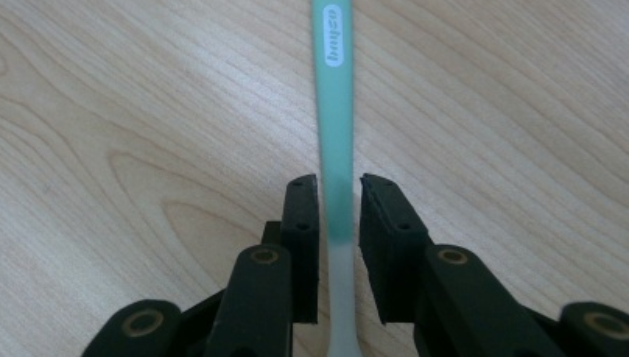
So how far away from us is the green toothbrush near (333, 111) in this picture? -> approximately 126 mm
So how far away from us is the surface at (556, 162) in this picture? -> approximately 131 mm
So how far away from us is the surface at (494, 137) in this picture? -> approximately 131 mm
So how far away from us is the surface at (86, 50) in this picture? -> approximately 130 mm
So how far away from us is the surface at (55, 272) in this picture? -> approximately 123 mm
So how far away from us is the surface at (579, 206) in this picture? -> approximately 129 mm
